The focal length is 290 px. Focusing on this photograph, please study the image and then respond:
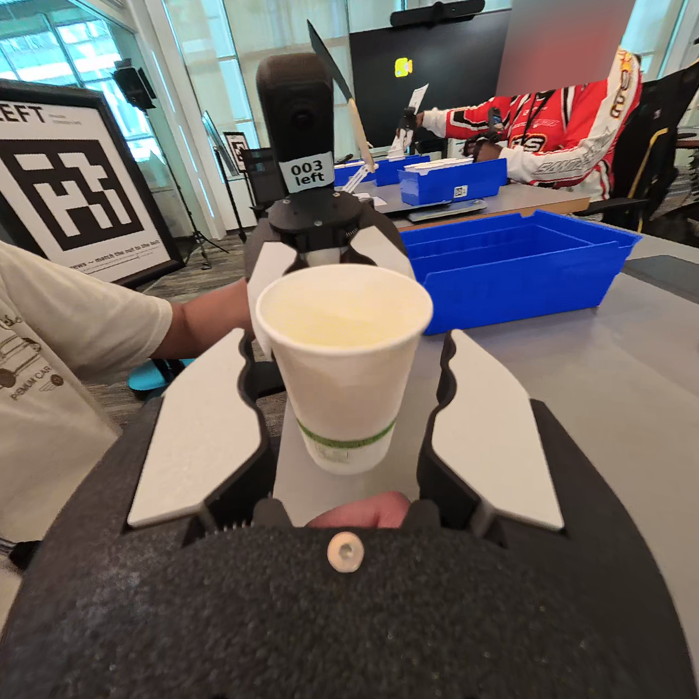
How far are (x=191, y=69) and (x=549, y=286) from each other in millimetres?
5642

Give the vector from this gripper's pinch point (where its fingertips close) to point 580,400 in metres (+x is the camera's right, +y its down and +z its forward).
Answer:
(0.240, 0.063, 0.160)

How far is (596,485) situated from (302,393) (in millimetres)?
113

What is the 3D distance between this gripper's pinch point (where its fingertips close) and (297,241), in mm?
109

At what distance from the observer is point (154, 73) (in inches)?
144.67

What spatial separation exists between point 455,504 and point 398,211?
892 millimetres

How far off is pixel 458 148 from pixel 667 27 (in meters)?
3.453

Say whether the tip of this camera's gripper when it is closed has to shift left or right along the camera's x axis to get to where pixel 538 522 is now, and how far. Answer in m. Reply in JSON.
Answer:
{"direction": "right", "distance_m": 0.038}

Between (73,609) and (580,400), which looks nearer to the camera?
(73,609)

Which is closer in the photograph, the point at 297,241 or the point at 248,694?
the point at 248,694

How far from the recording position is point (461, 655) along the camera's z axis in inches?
1.54

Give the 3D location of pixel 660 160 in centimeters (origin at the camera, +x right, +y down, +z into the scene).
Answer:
(113.0, -68.8, 106.4)

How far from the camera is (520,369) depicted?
35.3 cm

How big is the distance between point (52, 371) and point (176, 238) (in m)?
4.708

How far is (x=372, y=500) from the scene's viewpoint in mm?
202

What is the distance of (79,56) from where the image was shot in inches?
133.78

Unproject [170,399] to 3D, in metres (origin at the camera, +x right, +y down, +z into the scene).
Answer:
(-0.052, 0.015, 0.085)

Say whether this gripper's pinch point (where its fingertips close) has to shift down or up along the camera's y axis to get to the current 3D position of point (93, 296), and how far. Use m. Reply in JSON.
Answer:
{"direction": "up", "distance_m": 0.054}

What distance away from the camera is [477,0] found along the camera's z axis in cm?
275.8

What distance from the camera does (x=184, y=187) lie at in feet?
14.090

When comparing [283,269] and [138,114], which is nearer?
[283,269]

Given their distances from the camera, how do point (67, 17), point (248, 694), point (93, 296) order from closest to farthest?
point (248, 694)
point (93, 296)
point (67, 17)

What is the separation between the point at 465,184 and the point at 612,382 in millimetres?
812

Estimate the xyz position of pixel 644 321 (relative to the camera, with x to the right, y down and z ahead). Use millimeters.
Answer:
(399, -38, 396)

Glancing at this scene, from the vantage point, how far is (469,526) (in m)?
0.065

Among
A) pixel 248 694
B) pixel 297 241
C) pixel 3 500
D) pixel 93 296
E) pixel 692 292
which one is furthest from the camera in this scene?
pixel 692 292

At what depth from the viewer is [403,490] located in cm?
25.1
